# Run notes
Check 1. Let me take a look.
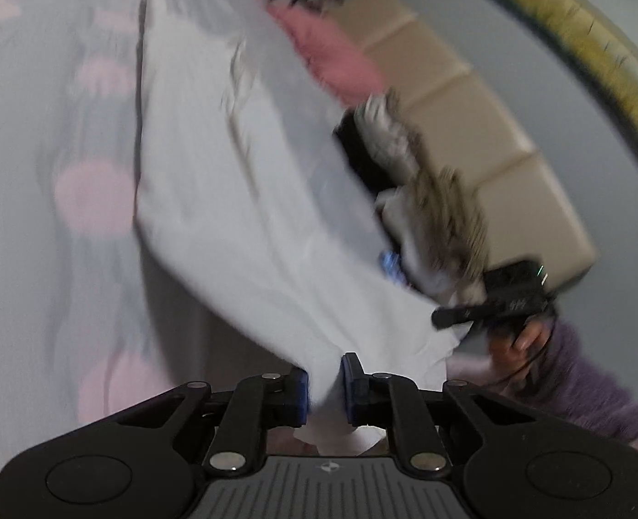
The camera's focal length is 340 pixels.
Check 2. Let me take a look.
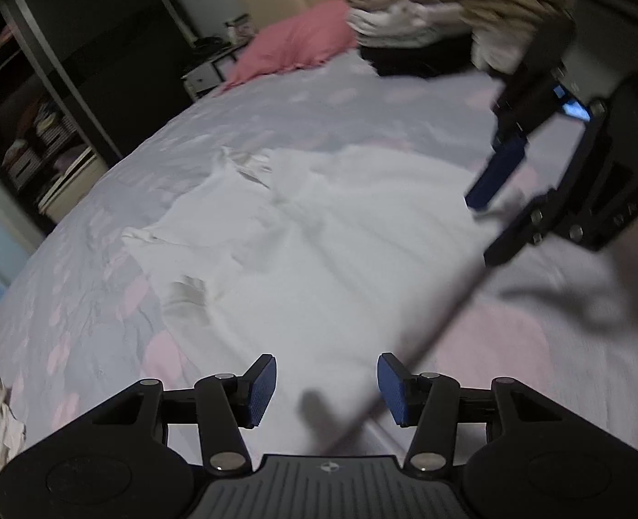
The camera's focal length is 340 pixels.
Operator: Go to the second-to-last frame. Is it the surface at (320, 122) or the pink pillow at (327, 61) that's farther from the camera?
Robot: The pink pillow at (327, 61).
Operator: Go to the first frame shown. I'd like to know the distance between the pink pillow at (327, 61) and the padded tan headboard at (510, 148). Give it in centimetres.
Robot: 75.5 centimeters.
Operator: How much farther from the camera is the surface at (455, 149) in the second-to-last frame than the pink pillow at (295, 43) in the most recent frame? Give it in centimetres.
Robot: 28.8 centimeters.
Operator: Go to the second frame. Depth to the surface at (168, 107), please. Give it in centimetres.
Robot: 211.8 centimeters.
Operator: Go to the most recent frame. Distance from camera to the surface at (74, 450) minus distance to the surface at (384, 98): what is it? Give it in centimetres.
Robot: -45.4 centimeters.
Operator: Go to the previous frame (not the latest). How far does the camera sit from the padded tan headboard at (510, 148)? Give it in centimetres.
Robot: 112.2 centimeters.
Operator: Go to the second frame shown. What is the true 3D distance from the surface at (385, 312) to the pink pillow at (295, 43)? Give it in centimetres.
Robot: 106.5 centimeters.
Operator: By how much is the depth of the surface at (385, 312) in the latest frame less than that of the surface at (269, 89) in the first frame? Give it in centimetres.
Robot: 41.0 centimeters.
